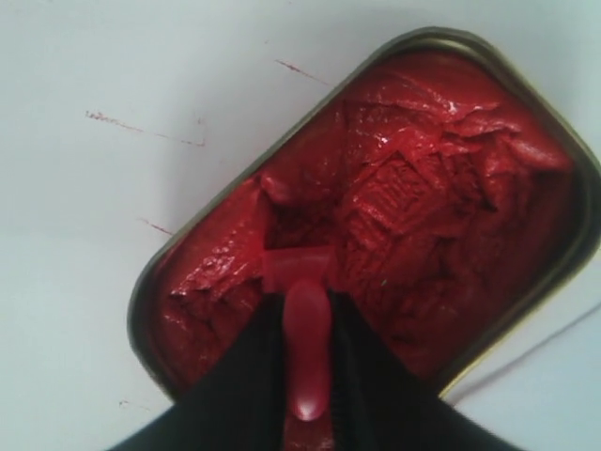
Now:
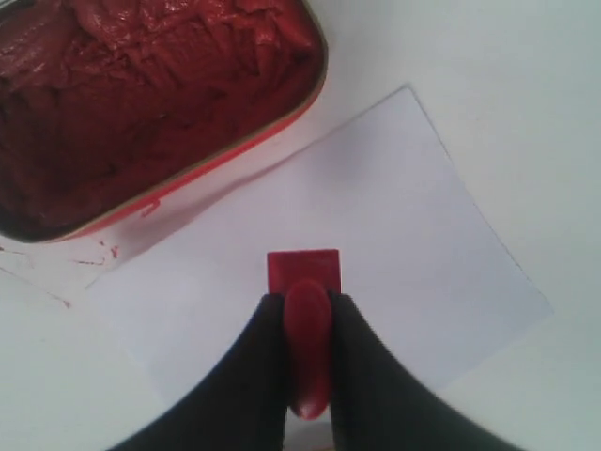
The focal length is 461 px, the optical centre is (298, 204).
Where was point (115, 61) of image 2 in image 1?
[315, 227]
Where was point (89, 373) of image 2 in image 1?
out of view
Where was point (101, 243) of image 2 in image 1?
hidden
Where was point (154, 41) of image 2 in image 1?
[354, 196]
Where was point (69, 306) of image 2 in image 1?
out of view
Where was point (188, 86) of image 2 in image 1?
[401, 240]
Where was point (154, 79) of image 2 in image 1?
[360, 239]
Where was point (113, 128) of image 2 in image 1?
hidden
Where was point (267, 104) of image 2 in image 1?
[513, 253]
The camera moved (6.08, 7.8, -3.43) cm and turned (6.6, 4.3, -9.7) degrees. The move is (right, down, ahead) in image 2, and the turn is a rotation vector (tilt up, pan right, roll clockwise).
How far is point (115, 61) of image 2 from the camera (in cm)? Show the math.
In image 1: (315, 227)
Lens distortion: small
Without the rotation = (315, 227) rotated by (-6.6, -4.3, 9.7) degrees = (272, 280)
Disparity in y = 280 - 61 = 219 px
Pixels from centre = 280 - 204 = 76 px
Depth = (focal length * move down - pixels from centre * move ahead) / disparity = (461 * 7.8 - 76 * (-3.43)) / 219 = (3595.8 - (-260.68)) / 219 = 3856.48 / 219 = 17.6 cm
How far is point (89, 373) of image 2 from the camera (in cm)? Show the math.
In image 1: out of view, so can't triangulate
Depth ~ 17.8 cm
